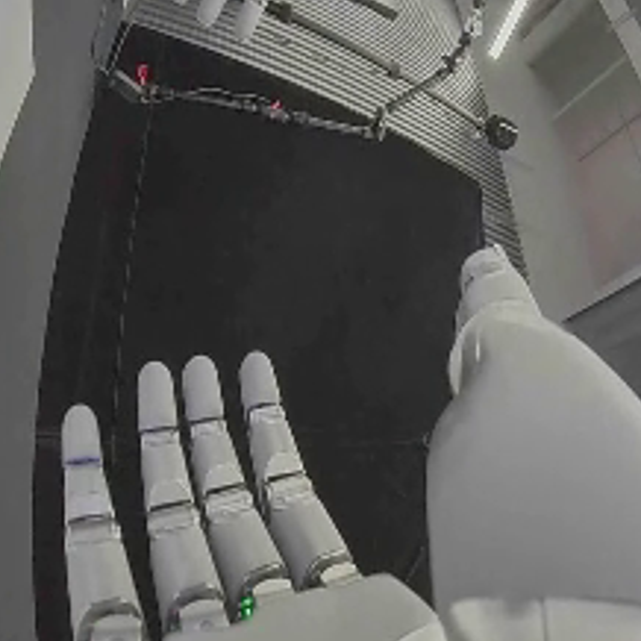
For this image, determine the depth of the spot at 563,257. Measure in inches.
Around 84 inches
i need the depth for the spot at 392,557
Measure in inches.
Around 40 inches
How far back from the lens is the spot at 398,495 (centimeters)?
Around 106 centimeters
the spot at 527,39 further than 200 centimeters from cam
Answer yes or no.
Yes
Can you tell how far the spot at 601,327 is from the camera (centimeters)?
Around 193 centimeters
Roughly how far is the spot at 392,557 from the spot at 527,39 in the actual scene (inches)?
Around 129 inches
